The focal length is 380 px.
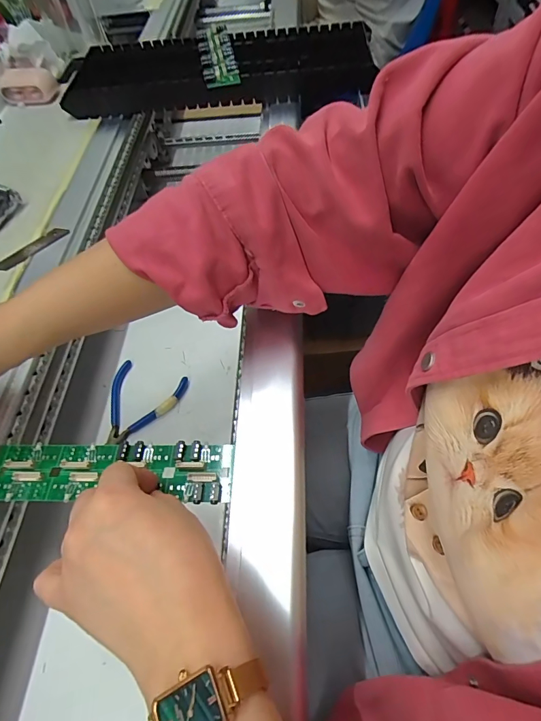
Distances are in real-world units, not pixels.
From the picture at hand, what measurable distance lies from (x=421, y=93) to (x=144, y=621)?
11.49 inches

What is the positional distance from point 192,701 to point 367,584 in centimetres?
25.7

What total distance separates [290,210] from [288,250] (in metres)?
0.025

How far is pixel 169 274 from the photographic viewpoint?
24.8cm

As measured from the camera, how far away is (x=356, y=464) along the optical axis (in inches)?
16.12

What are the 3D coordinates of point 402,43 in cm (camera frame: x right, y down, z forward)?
(38.6, -92.2, 114.9)

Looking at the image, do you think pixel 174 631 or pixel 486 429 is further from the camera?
pixel 486 429

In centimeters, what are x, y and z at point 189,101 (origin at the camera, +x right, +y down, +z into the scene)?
(-10.6, -34.0, 52.2)

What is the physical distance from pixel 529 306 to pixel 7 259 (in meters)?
0.448

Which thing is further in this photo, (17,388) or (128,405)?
(128,405)

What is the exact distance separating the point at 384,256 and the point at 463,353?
0.087 m

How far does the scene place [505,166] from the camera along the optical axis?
0.193 meters

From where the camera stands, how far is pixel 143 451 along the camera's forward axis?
0.925 feet

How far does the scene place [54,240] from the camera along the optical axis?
408 millimetres

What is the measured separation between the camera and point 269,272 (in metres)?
0.259

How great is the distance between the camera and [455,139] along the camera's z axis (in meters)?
0.206

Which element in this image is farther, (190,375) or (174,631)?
(190,375)

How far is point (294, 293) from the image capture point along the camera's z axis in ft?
0.899

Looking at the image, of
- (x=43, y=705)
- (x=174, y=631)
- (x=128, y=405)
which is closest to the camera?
(x=174, y=631)

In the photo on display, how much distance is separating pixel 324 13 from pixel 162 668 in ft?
5.338

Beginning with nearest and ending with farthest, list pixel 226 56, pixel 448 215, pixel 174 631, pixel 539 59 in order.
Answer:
pixel 174 631
pixel 539 59
pixel 448 215
pixel 226 56

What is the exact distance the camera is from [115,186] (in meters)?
0.478

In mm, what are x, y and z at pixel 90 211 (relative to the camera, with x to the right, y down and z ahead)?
(-197, -163, 435)
